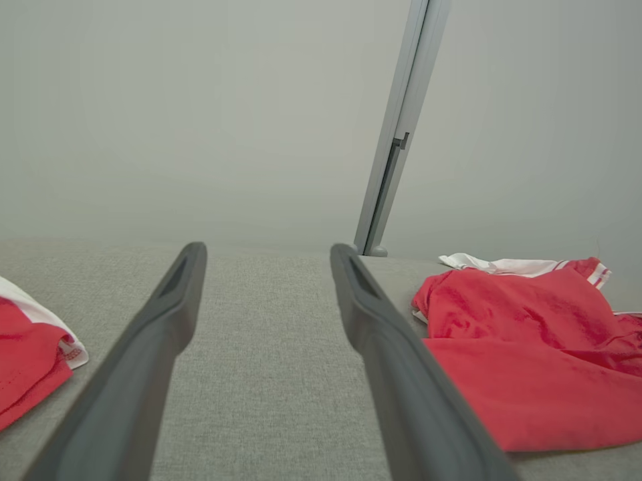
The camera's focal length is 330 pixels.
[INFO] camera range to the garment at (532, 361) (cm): 28.8
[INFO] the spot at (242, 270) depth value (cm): 38.1
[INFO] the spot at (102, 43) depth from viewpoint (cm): 52.7
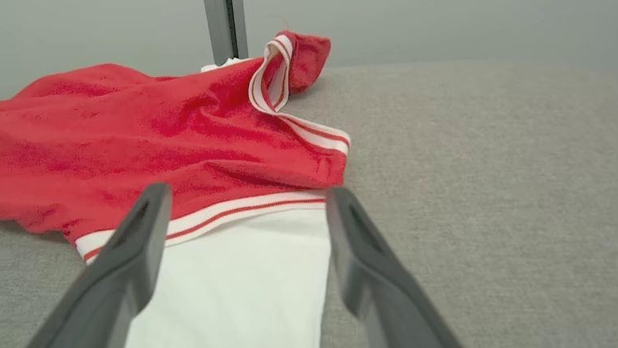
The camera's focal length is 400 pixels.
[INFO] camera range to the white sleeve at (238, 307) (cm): 19.3
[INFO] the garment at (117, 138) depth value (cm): 27.2
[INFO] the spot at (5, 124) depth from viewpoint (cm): 26.6
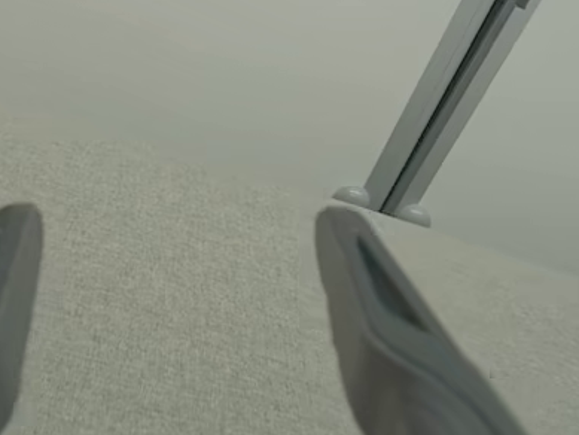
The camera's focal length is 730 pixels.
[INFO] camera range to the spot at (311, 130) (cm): 75.9
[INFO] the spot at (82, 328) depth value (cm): 28.1
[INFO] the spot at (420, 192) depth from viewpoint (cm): 80.6
